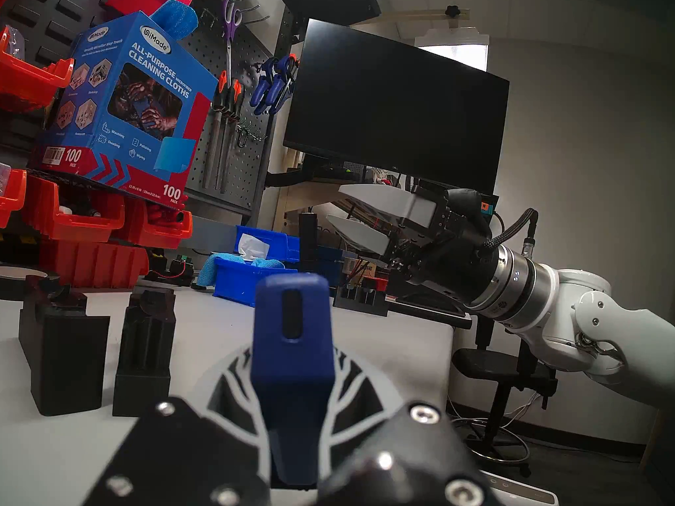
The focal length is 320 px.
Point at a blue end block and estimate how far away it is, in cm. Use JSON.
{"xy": [293, 373], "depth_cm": 9.0}
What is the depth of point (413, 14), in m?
1.109
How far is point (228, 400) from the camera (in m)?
0.086
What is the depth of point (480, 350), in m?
1.718
